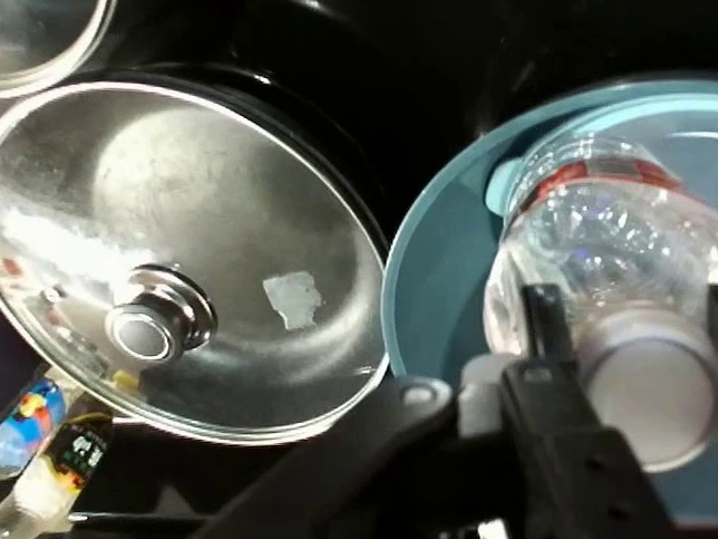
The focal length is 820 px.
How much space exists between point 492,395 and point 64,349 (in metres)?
0.52

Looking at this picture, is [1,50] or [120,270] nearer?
[1,50]

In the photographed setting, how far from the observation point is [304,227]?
0.54 metres

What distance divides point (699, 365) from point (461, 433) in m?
0.05

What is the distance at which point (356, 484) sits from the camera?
0.10m

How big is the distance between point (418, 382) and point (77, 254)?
498mm

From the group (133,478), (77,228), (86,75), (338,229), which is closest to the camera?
(86,75)

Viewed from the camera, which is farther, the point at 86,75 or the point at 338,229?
the point at 338,229

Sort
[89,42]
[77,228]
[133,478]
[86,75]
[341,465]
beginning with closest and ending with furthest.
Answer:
[341,465] → [89,42] → [86,75] → [77,228] → [133,478]

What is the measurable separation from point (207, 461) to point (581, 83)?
1.388ft

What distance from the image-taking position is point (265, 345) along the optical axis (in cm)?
58.9

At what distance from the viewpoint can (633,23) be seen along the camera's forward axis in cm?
43.4

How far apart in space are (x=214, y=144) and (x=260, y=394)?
17.8cm

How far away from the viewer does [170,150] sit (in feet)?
1.78

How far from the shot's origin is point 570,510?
87 millimetres

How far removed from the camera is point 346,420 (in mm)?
118

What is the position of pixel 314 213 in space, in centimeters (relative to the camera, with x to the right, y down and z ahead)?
(-2.7, -3.6, 53.2)

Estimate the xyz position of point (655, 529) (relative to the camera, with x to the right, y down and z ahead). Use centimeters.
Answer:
(3.1, 2.8, 8.3)

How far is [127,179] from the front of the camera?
56.5 centimetres

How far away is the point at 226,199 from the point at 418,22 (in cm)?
17.4

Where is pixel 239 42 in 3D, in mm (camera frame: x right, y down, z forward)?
(-71, -138, 515)

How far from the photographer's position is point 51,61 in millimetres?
434

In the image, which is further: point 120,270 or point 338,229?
point 120,270
